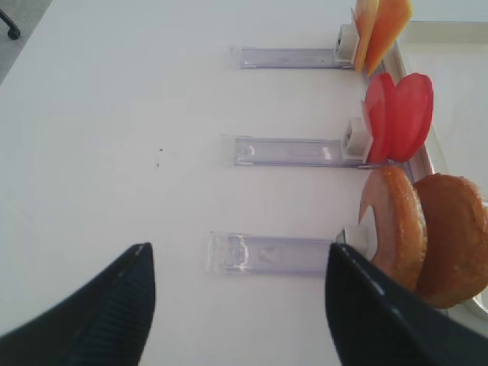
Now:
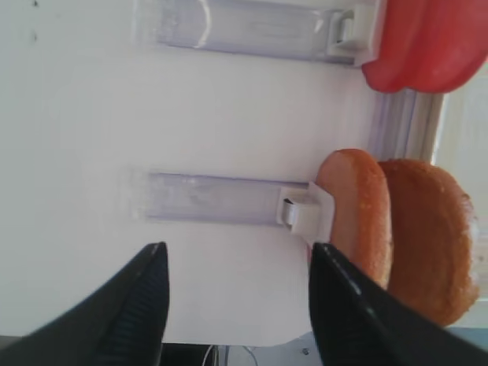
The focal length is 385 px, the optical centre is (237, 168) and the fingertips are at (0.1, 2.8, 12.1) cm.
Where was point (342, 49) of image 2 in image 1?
[352, 154]
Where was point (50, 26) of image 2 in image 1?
[169, 158]
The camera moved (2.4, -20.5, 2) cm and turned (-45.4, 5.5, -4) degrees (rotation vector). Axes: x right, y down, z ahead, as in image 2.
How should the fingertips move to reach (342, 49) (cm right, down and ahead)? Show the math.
Match in image 1: (352, 154)
Lens distortion: small
With the camera's turn undone = (352, 154) rotated by (45.4, -5.5, 4) degrees = (368, -231)
Parallax in y = -231 - 49 = -280 px
Pixels from centre = -231 - 168 = -399 px
Depth = (focal length * move down - pixels from centre * move ahead) / parallax = (385 * (-20.5) - (-399) * 2) / (-280) = (-7892.5 - (-798)) / (-280) = -7094.5 / (-280) = 25.3 cm
Right of the camera = (x - centre x) * depth / focal length = (342 - 237) * 25.3 / 385 = 6.9 cm
Down from the camera = (y - centre y) * depth / focal length = (49 - 168) * 25.3 / 385 = -7.8 cm
Offset = (right, down, depth) - fingertips = (6.9, -7.8, 25.3) - (0.1, 2.8, 12.1) = (6.8, -10.6, 13.2) cm
Would closing now pinch that exact spot? no
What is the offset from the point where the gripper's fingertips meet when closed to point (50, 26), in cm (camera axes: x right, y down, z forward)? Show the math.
Match in image 1: (169, 158)
Lens distortion: small
With the camera's turn undone = (169, 158) rotated by (45.4, -5.5, 4) degrees = (101, -262)
Parallax in y = -262 - 26 = -288 px
Pixels from centre = -262 - 168 = -430 px
Depth = (focal length * move down - pixels from centre * move ahead) / parallax = (385 * (-20.5) - (-430) * 2) / (-288) = (-7892.5 - (-860)) / (-288) = -7032.5 / (-288) = 24.4 cm
Right of the camera ~ -11.7 cm
Down from the camera ~ -8.9 cm
Offset = (right, down, depth) - fingertips = (-11.7, -8.9, 24.4) - (0.1, 2.8, 12.1) = (-11.8, -11.7, 12.3) cm
Would closing now pinch that exact spot? no
